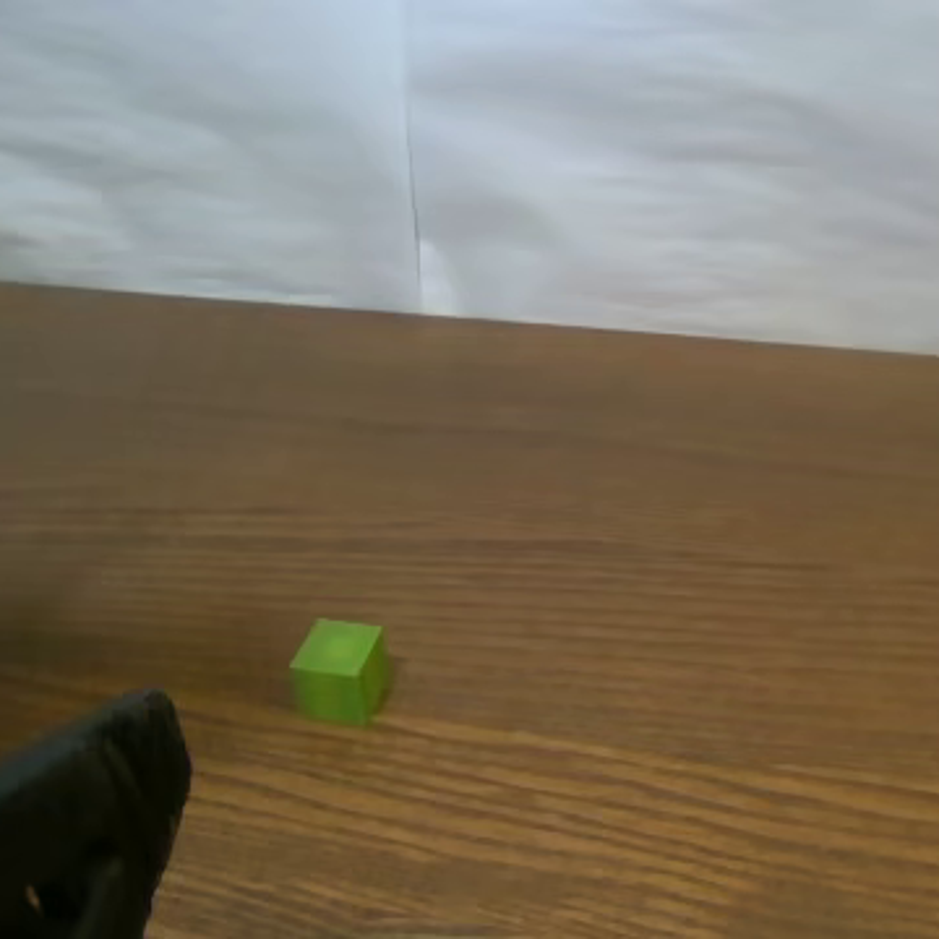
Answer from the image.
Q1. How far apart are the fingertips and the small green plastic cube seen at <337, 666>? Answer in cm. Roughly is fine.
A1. About 23 cm.

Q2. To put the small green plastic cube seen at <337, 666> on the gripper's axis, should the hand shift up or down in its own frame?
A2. Down.

